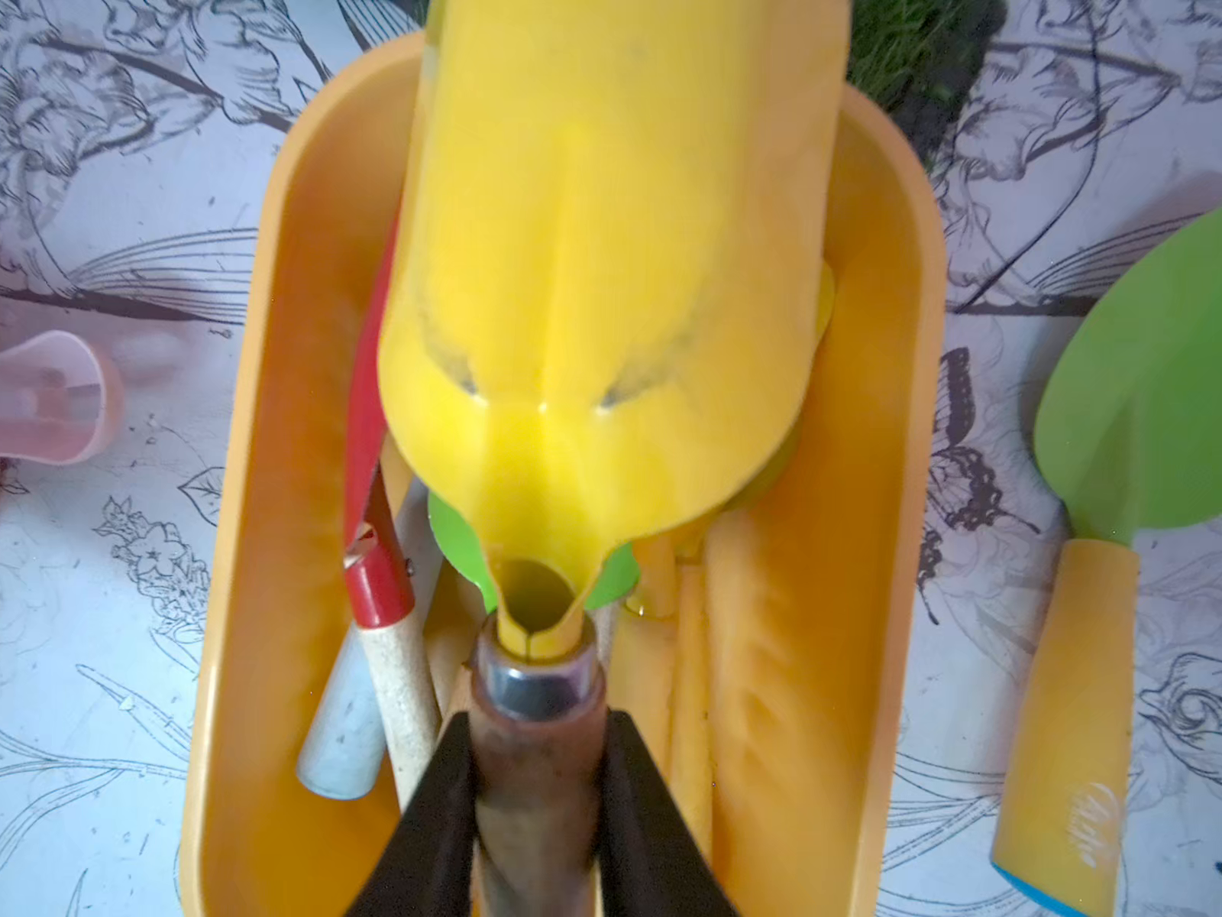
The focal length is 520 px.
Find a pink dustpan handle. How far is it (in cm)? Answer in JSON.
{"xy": [45, 390], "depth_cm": 16.4}
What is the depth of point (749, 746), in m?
0.16
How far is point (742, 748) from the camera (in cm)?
16.1
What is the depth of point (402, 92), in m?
0.13
